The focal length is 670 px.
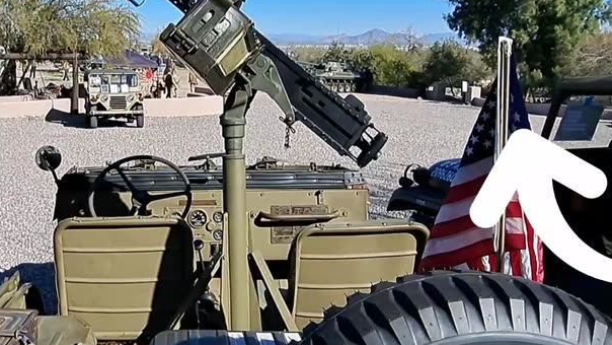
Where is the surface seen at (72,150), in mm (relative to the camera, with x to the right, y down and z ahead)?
(-4689, -424, 12921)

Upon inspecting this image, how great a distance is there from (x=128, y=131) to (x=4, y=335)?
1503 centimetres

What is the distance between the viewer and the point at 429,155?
13.3m

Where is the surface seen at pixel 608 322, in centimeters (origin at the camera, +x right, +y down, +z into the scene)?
(63, 32, 161)

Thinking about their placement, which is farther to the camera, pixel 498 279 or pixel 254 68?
pixel 254 68

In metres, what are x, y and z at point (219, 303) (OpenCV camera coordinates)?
(-0.46, 0.69, 3.54)

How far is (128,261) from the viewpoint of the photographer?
3458 mm

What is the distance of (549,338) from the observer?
1.53 metres

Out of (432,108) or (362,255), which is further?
(432,108)

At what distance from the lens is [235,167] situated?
2868 mm

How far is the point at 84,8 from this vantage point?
21729 mm

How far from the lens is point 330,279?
365 centimetres

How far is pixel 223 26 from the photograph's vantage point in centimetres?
280

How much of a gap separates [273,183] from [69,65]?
27.5m

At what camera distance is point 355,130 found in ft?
11.5

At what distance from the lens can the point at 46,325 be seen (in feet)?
9.32

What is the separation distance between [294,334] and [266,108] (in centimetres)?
2205

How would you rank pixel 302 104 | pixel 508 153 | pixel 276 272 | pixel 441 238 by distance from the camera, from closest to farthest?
pixel 508 153 → pixel 441 238 → pixel 302 104 → pixel 276 272

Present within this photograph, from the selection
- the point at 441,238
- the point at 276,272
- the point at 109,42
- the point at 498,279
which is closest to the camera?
the point at 498,279

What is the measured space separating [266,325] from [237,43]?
58.9 inches

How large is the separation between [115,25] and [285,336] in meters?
22.1

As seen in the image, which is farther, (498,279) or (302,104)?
(302,104)

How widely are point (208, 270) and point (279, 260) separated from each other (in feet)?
2.29
